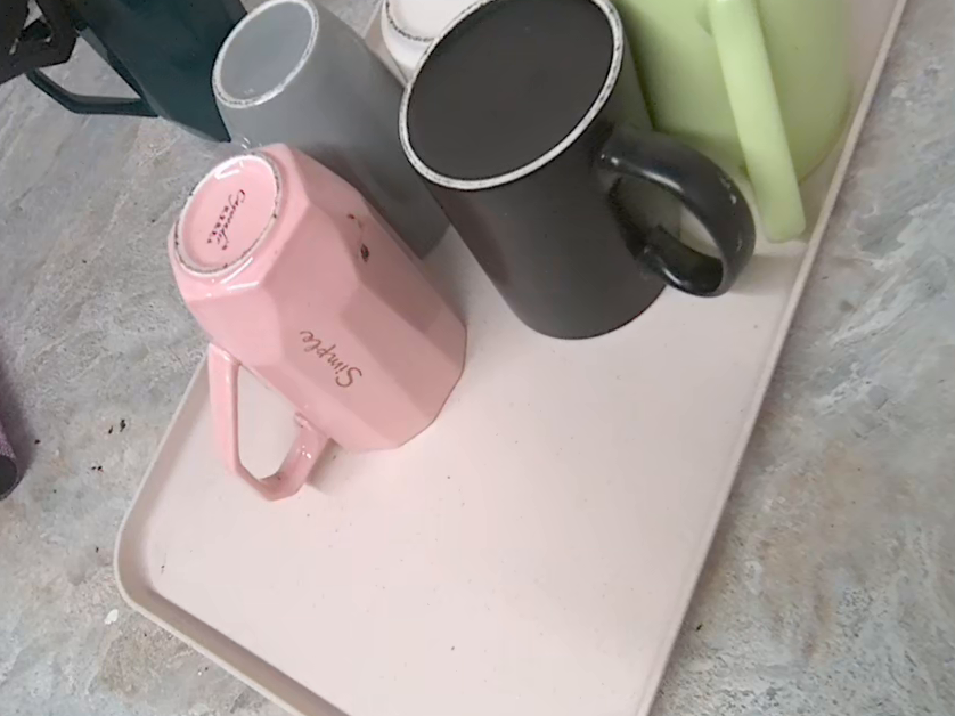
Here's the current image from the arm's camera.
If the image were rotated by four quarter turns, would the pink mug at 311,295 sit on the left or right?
Left.
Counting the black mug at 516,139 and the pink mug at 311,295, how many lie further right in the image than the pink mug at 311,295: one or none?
One.
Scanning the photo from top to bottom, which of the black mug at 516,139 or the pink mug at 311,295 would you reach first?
The black mug.
